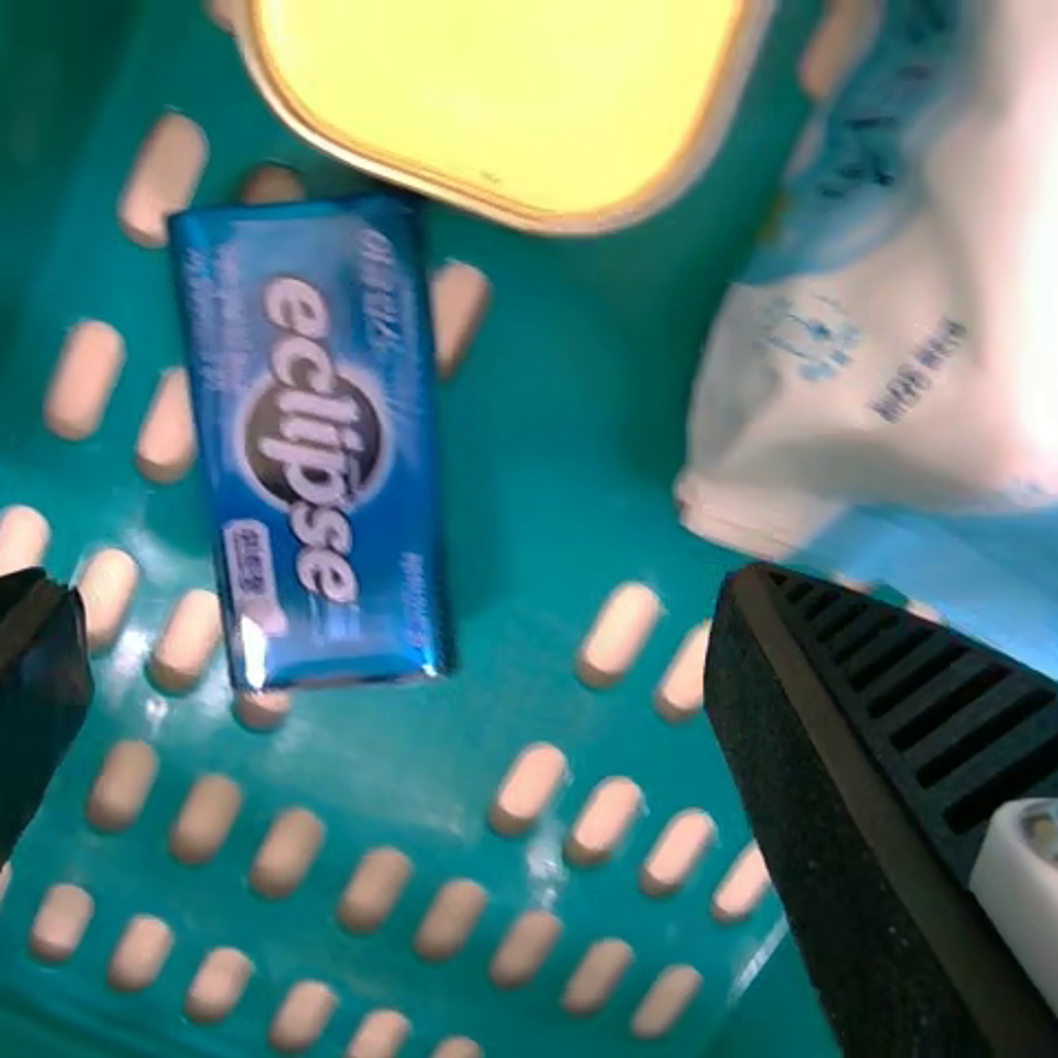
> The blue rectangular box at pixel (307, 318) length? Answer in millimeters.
76 mm
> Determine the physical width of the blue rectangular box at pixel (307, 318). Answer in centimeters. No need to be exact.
4 cm
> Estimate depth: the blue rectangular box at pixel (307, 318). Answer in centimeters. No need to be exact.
13 cm
